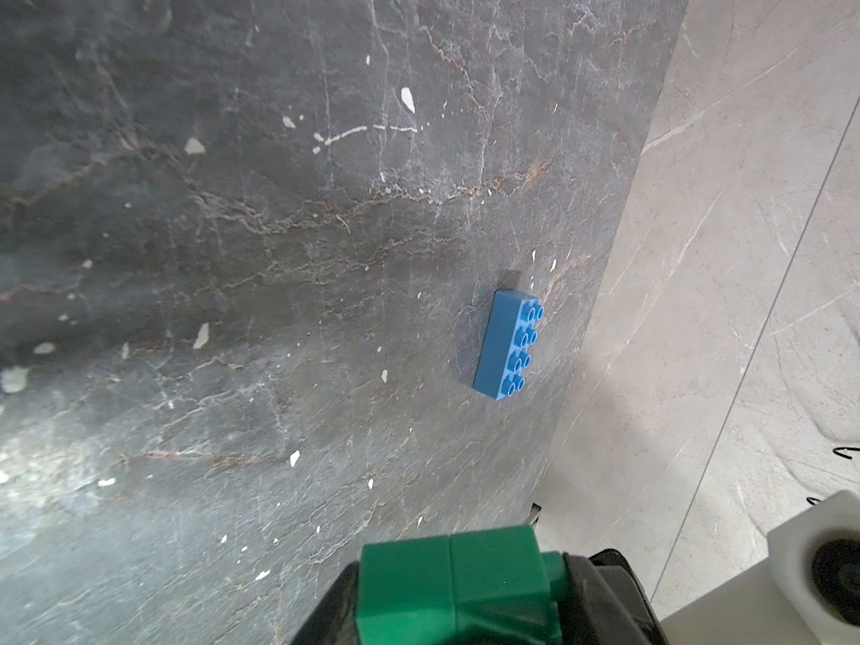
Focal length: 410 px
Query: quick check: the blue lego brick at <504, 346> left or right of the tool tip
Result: From what I can see, right.
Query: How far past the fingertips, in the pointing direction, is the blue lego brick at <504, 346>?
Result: The blue lego brick at <504, 346> is 168mm ahead.
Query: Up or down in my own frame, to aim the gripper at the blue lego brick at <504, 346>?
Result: Go down.
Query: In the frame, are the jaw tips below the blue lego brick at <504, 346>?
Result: Yes.
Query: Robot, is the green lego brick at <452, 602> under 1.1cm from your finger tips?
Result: No.
